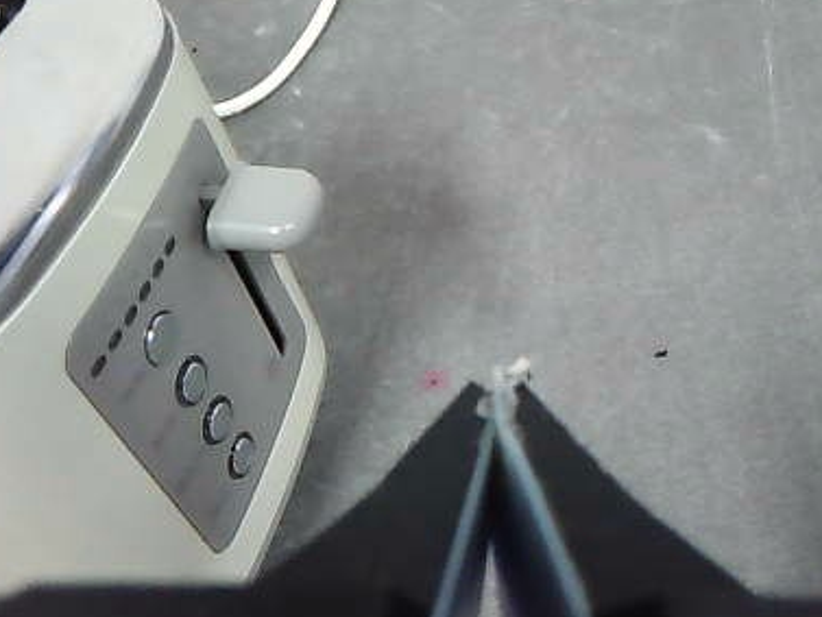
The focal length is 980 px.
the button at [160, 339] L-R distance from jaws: left: 9 cm
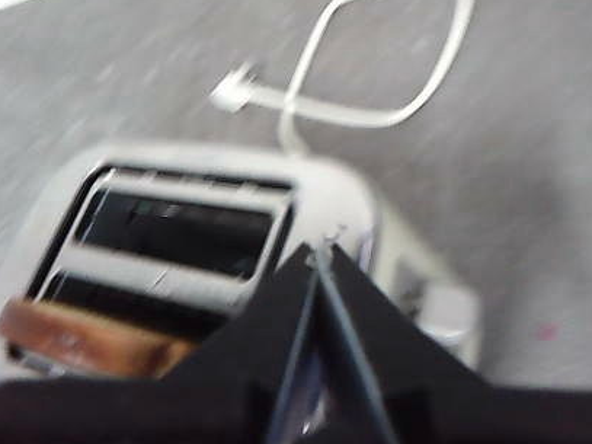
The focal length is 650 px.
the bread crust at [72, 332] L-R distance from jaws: left: 12 cm
